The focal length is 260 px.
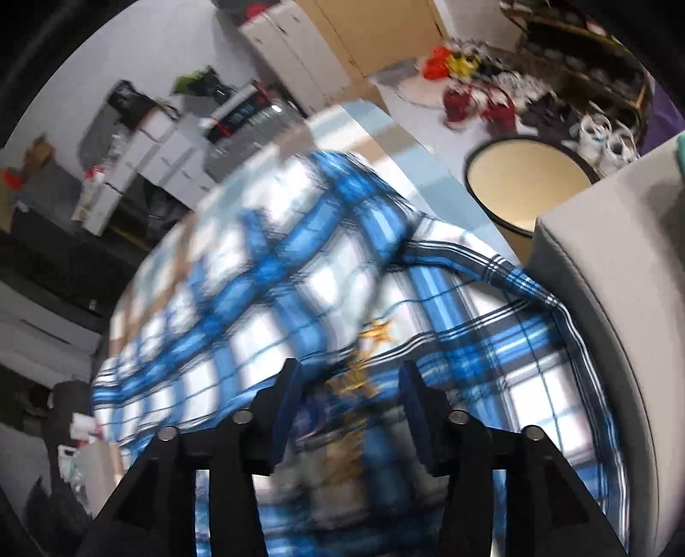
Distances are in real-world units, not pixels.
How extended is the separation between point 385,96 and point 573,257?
1425mm

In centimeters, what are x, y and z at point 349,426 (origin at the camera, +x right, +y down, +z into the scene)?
(-0.1, 7.8, 15.0)

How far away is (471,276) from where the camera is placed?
0.498ft

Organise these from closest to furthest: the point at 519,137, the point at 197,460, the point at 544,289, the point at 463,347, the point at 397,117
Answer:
the point at 197,460 → the point at 544,289 → the point at 463,347 → the point at 519,137 → the point at 397,117

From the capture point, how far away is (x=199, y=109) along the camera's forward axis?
104.9 cm

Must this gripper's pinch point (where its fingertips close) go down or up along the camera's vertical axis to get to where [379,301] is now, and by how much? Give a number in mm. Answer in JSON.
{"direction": "up", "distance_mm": 36}

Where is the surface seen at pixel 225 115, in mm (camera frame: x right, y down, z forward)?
(-504, -743, 779)

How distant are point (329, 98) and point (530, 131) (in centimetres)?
89.5

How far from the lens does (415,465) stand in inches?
4.91

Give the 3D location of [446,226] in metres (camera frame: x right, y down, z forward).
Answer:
(0.060, -0.046, 0.155)

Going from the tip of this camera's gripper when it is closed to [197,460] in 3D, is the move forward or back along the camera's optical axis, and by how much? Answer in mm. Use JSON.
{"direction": "back", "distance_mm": 68}

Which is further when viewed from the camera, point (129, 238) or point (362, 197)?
point (129, 238)

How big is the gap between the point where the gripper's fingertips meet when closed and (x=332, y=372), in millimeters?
41

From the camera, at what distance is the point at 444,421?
77mm

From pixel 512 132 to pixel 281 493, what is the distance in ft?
3.348

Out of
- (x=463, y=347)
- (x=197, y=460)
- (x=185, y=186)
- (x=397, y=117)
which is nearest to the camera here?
(x=197, y=460)

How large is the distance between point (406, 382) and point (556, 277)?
95 millimetres

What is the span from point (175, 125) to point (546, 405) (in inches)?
62.19

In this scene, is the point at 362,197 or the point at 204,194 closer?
the point at 362,197

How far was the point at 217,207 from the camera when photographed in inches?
14.15

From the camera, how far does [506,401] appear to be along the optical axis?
11.7 centimetres

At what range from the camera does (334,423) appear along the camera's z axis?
0.154 m

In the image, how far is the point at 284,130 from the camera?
895 millimetres

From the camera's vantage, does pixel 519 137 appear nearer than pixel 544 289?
No

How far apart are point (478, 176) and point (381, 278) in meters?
0.330

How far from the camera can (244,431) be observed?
0.069 metres

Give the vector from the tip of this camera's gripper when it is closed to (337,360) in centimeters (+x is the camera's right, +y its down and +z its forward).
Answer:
(-1.0, 0.1, 3.1)
